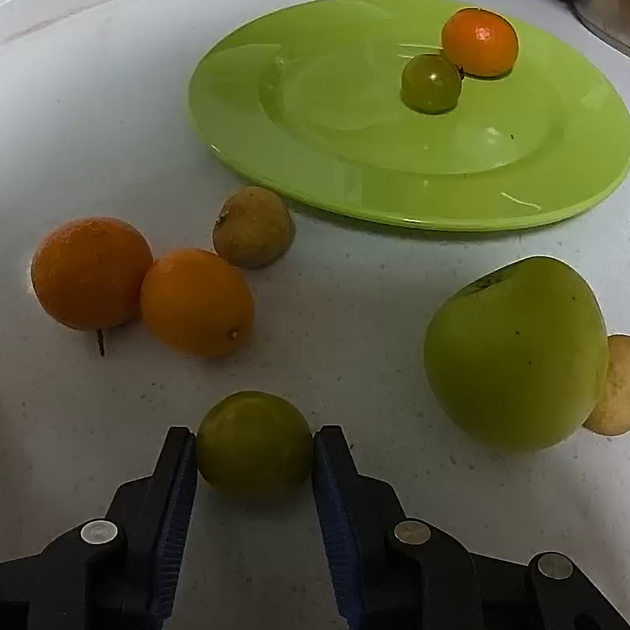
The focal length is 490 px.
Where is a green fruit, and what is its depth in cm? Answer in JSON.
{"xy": [256, 444], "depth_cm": 10.9}
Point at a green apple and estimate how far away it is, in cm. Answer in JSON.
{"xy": [514, 352], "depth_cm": 9.4}
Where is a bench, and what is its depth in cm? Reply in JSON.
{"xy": [8, 143], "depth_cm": 26.2}
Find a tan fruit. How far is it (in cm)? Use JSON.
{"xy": [625, 386], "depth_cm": 10.3}
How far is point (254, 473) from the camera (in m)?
0.11
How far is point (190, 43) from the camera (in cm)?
29.9
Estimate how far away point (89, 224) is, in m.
0.15
